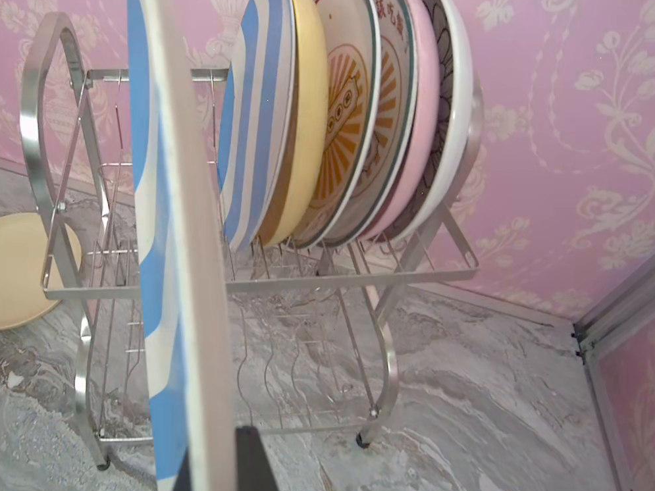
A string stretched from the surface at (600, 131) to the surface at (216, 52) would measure 457 millimetres.
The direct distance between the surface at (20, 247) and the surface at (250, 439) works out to 702 millimetres.
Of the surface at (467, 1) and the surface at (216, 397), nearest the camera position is the surface at (216, 397).
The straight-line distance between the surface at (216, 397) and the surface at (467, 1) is 517 millimetres.
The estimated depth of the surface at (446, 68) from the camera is 288 millimetres.
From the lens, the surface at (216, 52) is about 551 millimetres away.
